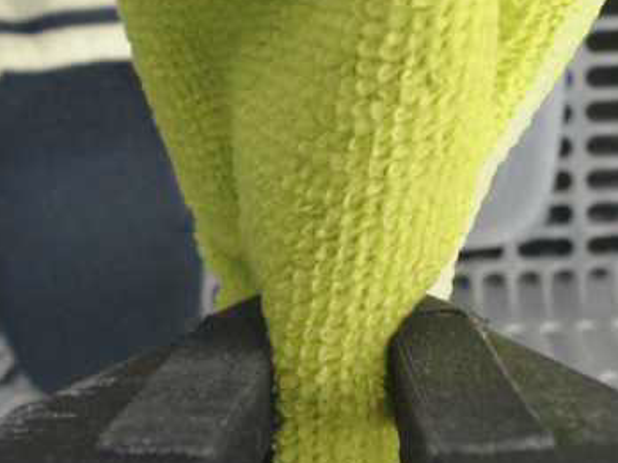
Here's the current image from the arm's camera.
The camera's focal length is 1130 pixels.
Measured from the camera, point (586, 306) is 396 millimeters away.
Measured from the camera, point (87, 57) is 325 millimeters away.
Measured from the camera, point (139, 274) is 335 millimeters away.
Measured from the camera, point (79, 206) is 329 millimeters away.
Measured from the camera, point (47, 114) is 326 millimeters away.
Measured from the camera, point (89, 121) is 325 millimeters away.
